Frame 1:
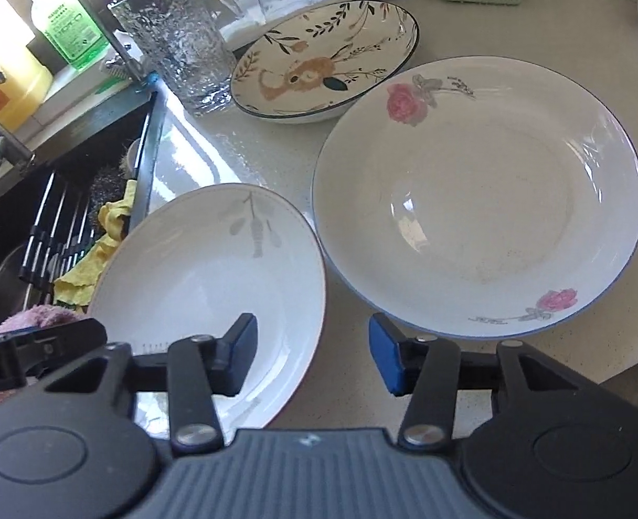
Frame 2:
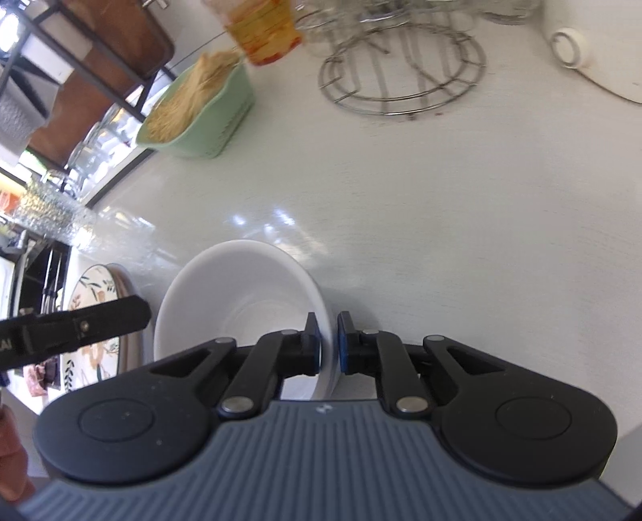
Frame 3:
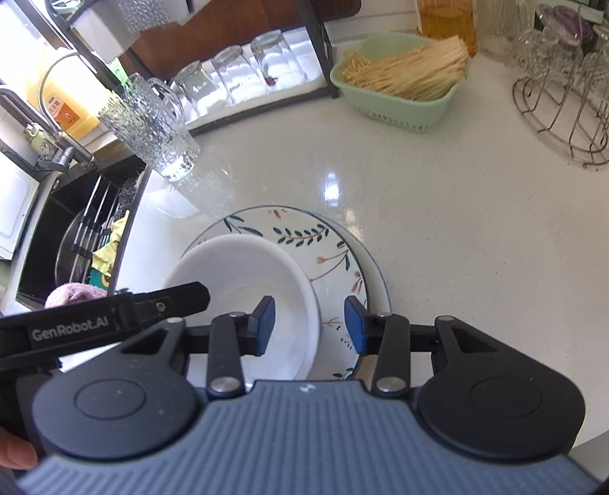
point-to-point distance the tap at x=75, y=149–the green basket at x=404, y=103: 738 millimeters
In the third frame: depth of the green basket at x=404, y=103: 228 millimeters
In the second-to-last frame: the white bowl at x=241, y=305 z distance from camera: 176 millimeters
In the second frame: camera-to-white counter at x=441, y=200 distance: 190 millimeters
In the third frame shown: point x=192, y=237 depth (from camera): 316 millimeters
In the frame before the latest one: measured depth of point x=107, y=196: 409 millimeters
